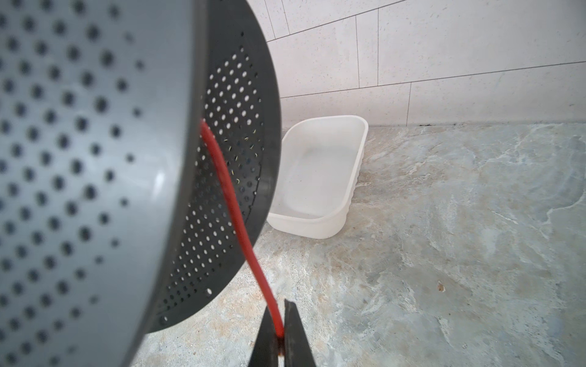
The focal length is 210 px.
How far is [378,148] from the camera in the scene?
413 mm

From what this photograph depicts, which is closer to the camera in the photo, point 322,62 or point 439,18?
point 439,18

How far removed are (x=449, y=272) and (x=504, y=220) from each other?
10.1 centimetres

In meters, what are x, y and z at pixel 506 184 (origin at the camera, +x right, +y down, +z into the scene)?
(0.315, -0.018, 0.288)

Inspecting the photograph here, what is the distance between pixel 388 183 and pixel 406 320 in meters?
0.199

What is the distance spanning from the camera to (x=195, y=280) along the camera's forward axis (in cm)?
10.2

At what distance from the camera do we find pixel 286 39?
0.446m

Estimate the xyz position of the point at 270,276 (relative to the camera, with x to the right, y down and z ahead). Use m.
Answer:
(-0.018, 0.113, 0.319)

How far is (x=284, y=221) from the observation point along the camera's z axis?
0.311 metres

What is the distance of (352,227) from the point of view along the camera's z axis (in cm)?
32.4

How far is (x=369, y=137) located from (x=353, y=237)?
0.233 metres

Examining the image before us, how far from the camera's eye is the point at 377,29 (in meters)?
0.367

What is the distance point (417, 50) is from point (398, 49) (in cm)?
3.1

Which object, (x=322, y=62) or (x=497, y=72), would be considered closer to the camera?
(x=497, y=72)

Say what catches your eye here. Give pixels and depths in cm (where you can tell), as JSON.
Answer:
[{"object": "spool", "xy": [95, 159]}, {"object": "white tub", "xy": [319, 178], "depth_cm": 41.2}]

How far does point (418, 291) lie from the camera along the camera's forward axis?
245mm

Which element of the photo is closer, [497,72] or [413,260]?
[413,260]

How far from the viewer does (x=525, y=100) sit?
1.130ft
